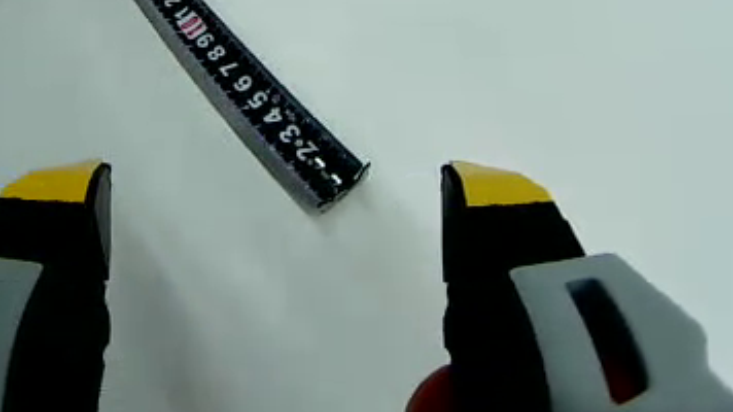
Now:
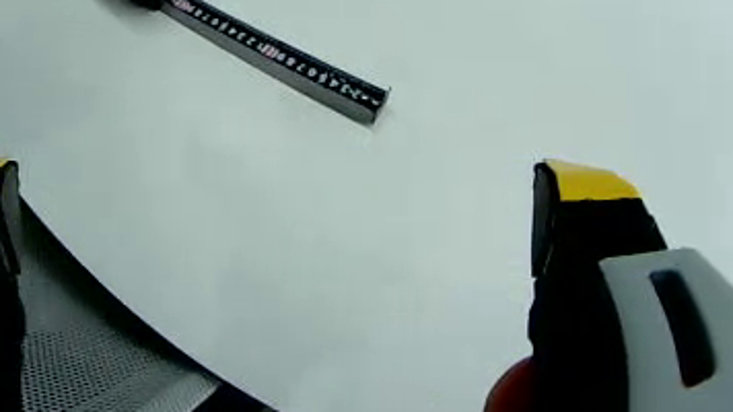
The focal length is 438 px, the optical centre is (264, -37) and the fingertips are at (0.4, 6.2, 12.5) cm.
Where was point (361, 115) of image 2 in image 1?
[305, 198]
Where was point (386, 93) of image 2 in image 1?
[361, 168]
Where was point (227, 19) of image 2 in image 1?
out of view
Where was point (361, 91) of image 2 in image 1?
[317, 149]
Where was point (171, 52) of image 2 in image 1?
out of view
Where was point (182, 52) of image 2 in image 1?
out of view
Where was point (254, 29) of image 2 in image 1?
out of view
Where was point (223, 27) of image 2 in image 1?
out of view
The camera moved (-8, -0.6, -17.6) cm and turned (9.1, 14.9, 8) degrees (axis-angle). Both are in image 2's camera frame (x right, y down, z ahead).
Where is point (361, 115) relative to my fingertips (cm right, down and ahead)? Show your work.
In image 1: (305, 198)
Lens distortion: noticeable, but triangulation still works here
Corrected for the turn = (305, 198) rotated by (-9.1, -14.9, -8) degrees = (230, 296)
Disparity in y = 296 - 115 = 181 px
Pixels from centre = 296 - (-37) = 333 px
Depth = (focal length * move down - pixels from centre * move ahead) / disparity = (438 * (-0.6) - 333 * (-17.6)) / 181 = (-262.8 - (-5860.8)) / 181 = 5598 / 181 = 30.9 cm
Right of the camera ~ 7.3 cm
Down from the camera ~ 11.4 cm
From the fingertips = (right, down, depth) - fingertips = (7.3, 11.4, 30.9) - (0.4, 6.2, 12.5) = (6.9, 5.2, 18.4) cm
Would the fingertips close on that exact spot? no
